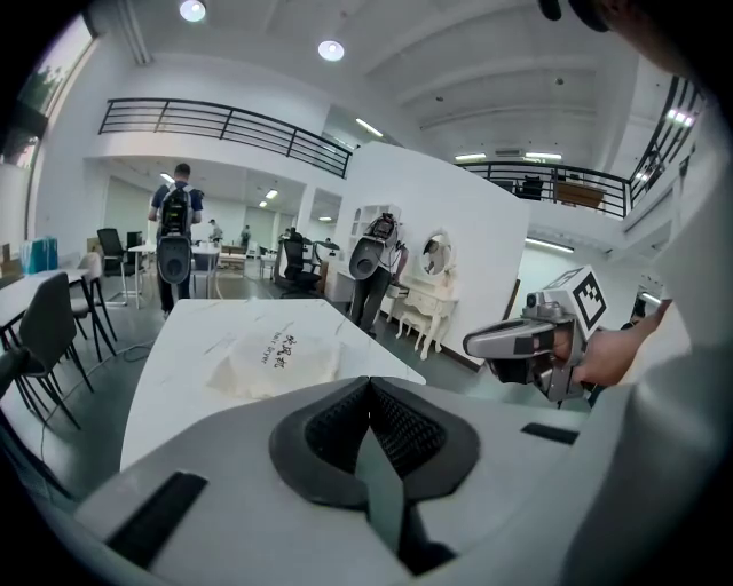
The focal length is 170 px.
So how far away from us is point column 355, row 208 in this picture (feet)? Number only.
Answer:
12.0
Let me know the depth of point column 230, row 254. Give it in feet. Number only.
Answer:
10.3
How far back from the lens is point column 418, row 202 (feet)? Number only.
Answer:
8.2
Does point column 301, row 253 or point column 479, row 263 sit farther from the camera?
Answer:
point column 301, row 253
